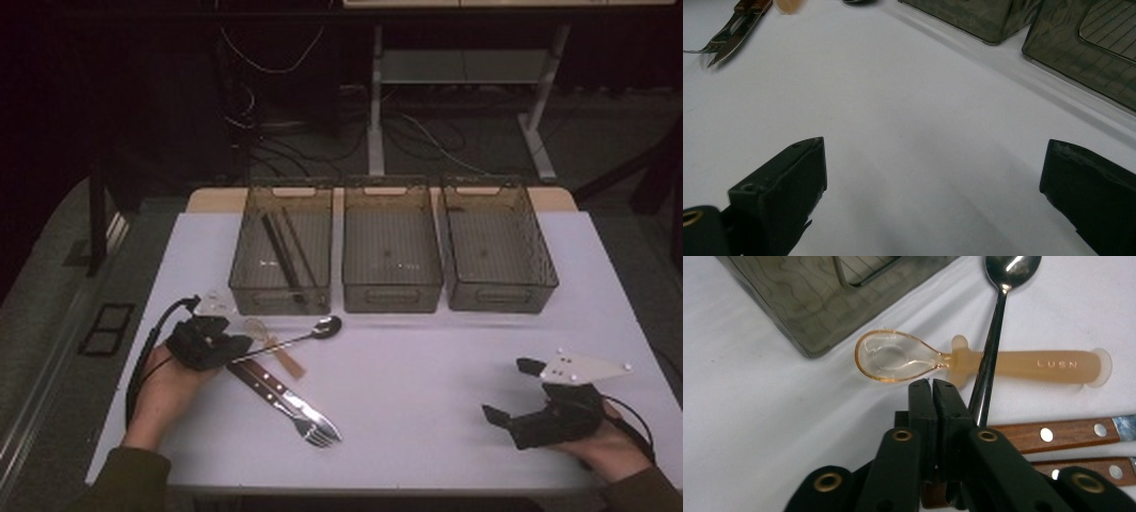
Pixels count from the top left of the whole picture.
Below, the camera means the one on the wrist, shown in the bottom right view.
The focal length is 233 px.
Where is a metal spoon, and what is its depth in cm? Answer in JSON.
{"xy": [995, 331], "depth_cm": 13.7}
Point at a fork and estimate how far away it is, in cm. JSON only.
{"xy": [1056, 434], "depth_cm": 11.1}
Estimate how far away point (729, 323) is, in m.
0.141
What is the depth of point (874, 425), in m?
0.119
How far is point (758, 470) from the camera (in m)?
0.110
